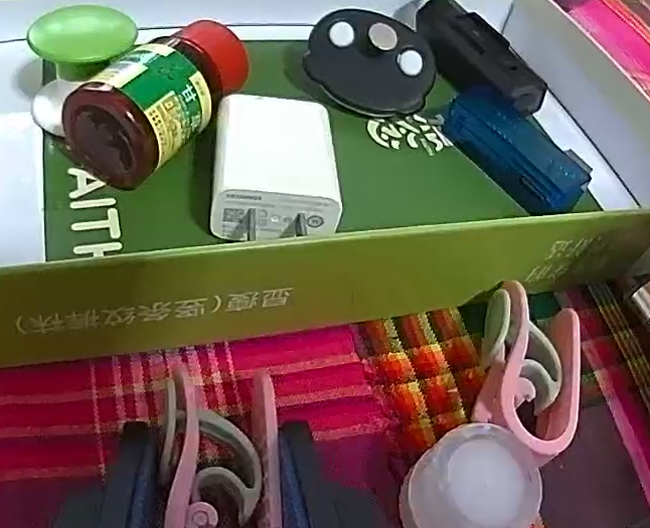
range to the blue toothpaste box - No blue toothpaste box in view
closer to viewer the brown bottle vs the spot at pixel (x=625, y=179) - The brown bottle
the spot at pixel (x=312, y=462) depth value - 10.4 cm
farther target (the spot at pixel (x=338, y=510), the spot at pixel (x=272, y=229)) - The spot at pixel (x=272, y=229)
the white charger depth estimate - 15.4 cm
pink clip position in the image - (x=217, y=503)
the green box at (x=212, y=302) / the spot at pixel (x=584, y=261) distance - 10.8 cm
